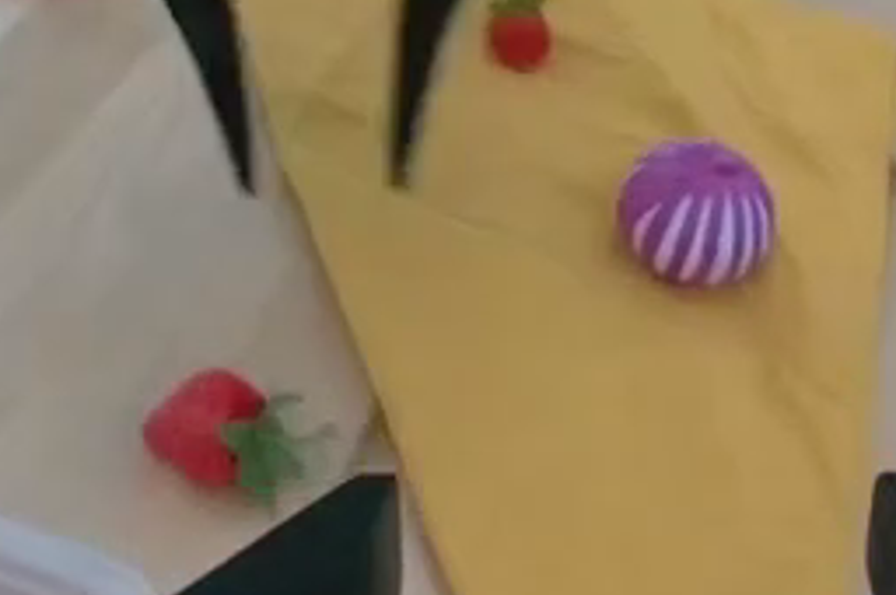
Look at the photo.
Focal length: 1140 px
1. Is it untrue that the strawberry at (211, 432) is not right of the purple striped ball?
No.
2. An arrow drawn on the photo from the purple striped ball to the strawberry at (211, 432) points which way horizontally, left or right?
Left.
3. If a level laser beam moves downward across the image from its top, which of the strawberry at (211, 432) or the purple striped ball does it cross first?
The purple striped ball.
